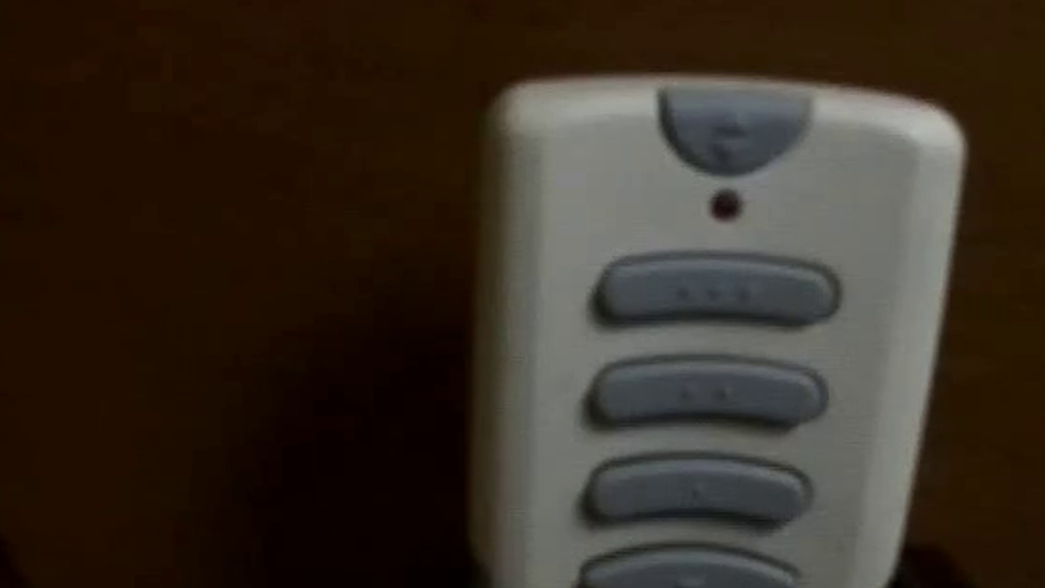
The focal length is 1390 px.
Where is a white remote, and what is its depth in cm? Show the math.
Pixel: (706, 435)
Opposite edges: (470, 478), (905, 527)
Size in pixels = √((905 − 470)² + (527 − 478)²) = 438 px
Real size ≈ 4.6 cm
Distance from the camera = focal length × real size / size in pixels = 1390 × 4.6 / 438 = 14.6 cm
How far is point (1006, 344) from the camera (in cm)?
18.0
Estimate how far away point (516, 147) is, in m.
0.129
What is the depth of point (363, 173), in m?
0.181
